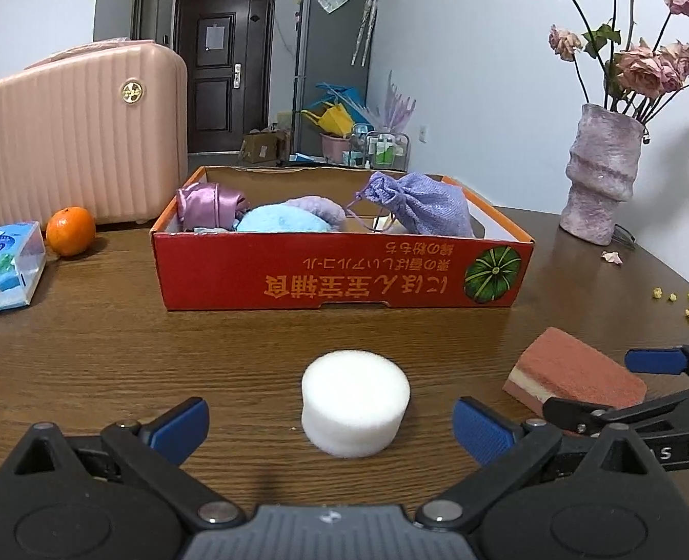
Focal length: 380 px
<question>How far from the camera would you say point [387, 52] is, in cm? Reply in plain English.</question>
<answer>Measured from the camera, point [387, 52] is 225 centimetres away.</answer>
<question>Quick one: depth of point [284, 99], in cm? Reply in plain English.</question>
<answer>In this image, the depth of point [284, 99] is roughly 425 centimetres.</answer>
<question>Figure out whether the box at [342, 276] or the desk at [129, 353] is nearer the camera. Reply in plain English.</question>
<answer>The nearer to the camera, of the desk at [129, 353] and the box at [342, 276], is the desk.</answer>
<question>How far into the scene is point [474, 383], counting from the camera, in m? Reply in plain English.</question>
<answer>Measured from the camera, point [474, 383] is 0.26 metres away.</answer>
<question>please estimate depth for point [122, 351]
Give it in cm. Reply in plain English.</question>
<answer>From where the picture was taken, point [122, 351] is about 25 centimetres away.</answer>
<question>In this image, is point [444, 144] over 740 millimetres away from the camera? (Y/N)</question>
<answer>Y</answer>
